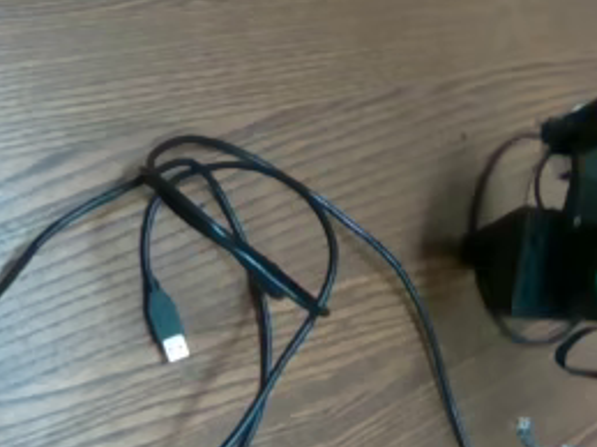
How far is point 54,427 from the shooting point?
1.245 feet

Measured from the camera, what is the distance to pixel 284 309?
475mm

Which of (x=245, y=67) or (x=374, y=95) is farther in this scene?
(x=374, y=95)

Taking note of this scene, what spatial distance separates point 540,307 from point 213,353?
0.643 feet

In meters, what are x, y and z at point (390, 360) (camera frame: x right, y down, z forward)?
(0.059, 0.092, 0.512)

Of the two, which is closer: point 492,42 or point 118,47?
point 118,47

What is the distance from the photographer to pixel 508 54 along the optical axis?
2.121ft

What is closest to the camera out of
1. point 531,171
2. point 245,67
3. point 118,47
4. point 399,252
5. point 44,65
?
point 44,65

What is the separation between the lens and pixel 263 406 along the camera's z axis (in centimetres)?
45.1

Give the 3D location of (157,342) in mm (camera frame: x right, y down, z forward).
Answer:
(-81, 68, 422)

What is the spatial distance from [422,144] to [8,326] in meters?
0.331

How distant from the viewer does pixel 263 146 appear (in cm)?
49.2

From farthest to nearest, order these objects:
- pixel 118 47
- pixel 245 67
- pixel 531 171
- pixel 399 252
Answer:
1. pixel 531 171
2. pixel 399 252
3. pixel 245 67
4. pixel 118 47

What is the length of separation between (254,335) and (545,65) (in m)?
0.371

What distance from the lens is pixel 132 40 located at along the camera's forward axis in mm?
454

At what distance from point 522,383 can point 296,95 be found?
0.269 metres

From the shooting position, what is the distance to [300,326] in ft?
1.566

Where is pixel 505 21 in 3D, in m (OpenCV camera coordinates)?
(0.167, -0.166, 0.653)

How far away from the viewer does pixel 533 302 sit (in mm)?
467

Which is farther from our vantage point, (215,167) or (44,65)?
(215,167)

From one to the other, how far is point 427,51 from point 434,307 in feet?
0.643

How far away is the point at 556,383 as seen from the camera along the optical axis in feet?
1.957

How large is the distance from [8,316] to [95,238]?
0.067 m
